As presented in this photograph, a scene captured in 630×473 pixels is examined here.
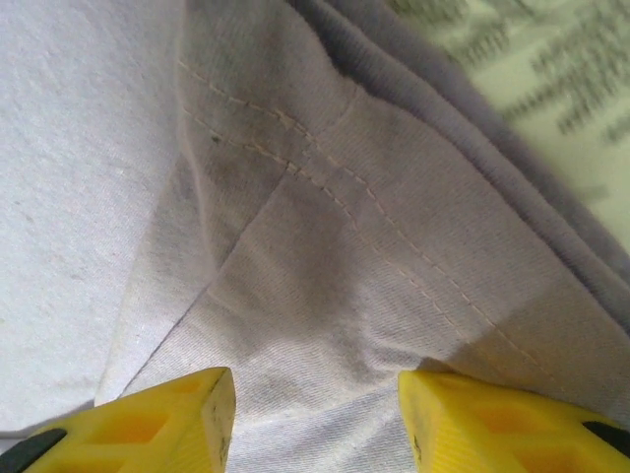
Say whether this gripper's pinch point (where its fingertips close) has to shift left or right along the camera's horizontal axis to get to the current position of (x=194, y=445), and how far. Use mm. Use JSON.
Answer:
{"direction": "left", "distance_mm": 23}

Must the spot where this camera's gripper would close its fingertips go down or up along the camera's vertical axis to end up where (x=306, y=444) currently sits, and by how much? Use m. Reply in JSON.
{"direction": "down", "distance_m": 0.024}

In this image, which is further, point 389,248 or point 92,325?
point 92,325

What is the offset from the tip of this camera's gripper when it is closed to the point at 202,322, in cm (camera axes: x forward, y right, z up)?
(0.4, -3.0, 1.4)

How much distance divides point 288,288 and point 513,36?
0.191ft

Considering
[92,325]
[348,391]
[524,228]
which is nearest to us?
[524,228]

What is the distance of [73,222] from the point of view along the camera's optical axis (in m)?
0.11

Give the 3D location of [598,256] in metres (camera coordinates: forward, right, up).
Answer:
(0.062, 0.046, -0.003)

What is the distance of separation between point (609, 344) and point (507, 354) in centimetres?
1.6

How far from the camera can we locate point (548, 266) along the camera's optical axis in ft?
0.20

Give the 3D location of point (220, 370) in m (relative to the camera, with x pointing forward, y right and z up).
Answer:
(0.086, -0.022, -0.030)

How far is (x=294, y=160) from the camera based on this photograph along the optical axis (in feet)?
0.23

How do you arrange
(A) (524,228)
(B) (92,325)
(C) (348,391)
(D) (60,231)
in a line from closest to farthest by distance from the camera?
(A) (524,228) → (C) (348,391) → (D) (60,231) → (B) (92,325)

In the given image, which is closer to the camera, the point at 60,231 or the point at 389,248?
the point at 389,248

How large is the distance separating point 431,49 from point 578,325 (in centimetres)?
5.1

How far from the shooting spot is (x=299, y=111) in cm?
6.6

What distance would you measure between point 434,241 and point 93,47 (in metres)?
0.08

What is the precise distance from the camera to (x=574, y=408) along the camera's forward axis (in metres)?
0.07

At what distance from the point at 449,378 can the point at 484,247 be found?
32mm

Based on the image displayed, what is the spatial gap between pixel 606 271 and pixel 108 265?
0.12 meters

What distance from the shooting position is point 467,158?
61 millimetres

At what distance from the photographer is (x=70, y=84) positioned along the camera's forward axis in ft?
0.27

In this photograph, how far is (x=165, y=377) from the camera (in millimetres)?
110

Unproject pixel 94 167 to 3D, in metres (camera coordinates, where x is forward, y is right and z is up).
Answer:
(0.092, -0.054, 0.017)

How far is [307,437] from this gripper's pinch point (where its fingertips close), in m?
0.03

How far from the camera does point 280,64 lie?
63mm

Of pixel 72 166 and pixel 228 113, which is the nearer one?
pixel 228 113
